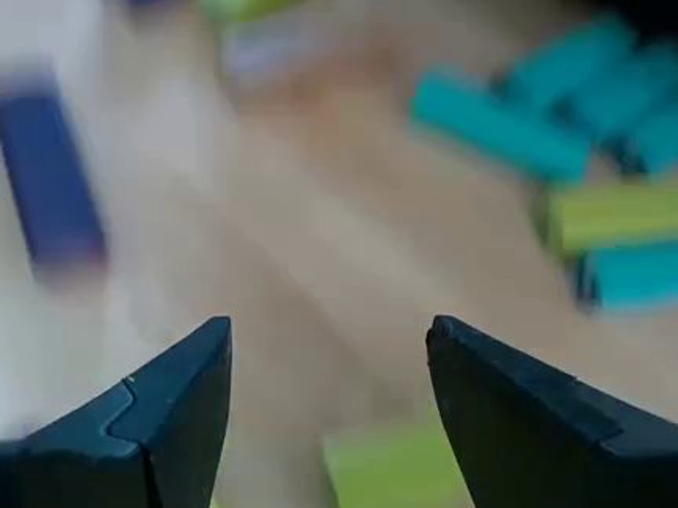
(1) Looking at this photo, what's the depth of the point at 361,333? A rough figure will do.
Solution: ~18 cm
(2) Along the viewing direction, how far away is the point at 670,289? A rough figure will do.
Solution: ~20 cm
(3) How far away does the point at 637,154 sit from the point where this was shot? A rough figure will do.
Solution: ~22 cm
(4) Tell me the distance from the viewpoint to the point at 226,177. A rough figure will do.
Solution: ~19 cm
